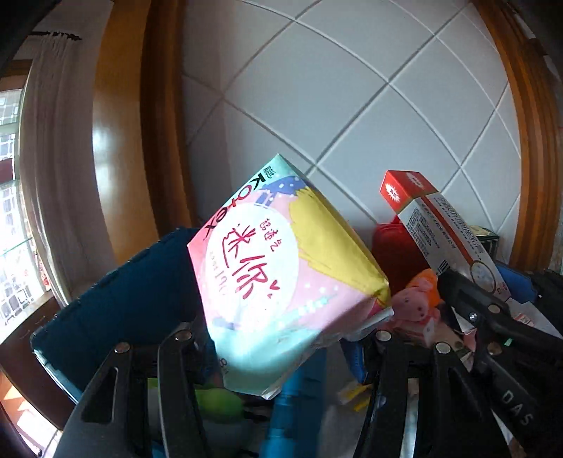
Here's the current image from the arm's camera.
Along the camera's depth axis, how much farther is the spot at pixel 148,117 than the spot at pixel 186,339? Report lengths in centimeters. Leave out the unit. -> 49.3
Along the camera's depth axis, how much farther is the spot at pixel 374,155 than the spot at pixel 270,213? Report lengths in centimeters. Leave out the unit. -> 56.8
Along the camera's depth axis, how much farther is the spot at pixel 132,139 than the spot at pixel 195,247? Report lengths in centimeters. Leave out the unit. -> 45.4
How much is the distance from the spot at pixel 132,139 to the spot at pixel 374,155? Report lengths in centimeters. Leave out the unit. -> 84.6
